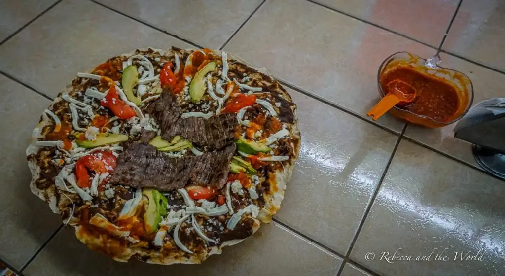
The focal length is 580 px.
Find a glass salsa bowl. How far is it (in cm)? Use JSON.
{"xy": [434, 71], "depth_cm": 89.9}
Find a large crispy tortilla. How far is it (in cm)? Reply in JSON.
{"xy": [145, 253], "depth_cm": 69.6}
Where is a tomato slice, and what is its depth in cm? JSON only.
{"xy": [94, 165], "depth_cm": 72.4}
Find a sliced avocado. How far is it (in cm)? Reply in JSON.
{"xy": [103, 140], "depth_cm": 74.7}
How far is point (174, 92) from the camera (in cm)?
79.9
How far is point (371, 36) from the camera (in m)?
1.018
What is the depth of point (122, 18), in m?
1.032
